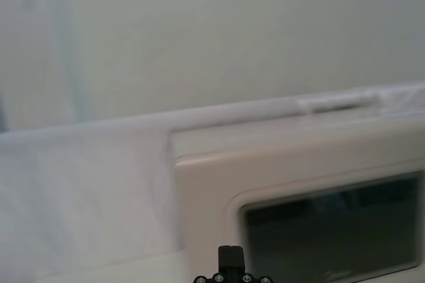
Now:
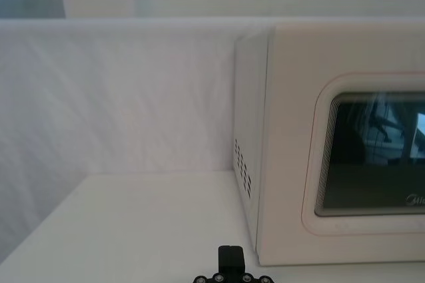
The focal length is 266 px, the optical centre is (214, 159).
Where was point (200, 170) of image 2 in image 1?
[152, 254]
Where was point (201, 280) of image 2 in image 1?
on the gripper
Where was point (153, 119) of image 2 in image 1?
[98, 213]
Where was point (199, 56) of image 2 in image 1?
[136, 150]
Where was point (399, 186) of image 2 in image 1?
[314, 267]
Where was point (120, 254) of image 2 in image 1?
out of view
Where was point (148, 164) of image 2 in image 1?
[98, 258]
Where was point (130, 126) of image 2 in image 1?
[76, 224]
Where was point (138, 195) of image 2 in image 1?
out of view
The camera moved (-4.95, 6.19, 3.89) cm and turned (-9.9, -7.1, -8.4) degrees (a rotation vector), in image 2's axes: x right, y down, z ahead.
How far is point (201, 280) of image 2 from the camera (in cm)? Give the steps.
Same point in image 1: it moves with the camera, so can't triangulate
Depth by eye ≈ 14.3 cm
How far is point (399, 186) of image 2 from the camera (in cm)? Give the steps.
Same point in image 1: (314, 267)
Lens distortion: small
Without the rotation = (314, 267) rotated by (9.9, 7.1, 8.4) degrees = (333, 236)
Disparity in x = 333 - 399 = -66 px
Pixels from centre = 333 - 214 = 119 px
Depth = (focal length × move right - pixels from centre × move ahead) / disparity = (266 × (-4.95) - 119 × 3.89) / (-66) = (-1316.7 - 462.91) / (-66) = -1779.61 / (-66) = 27.0 cm
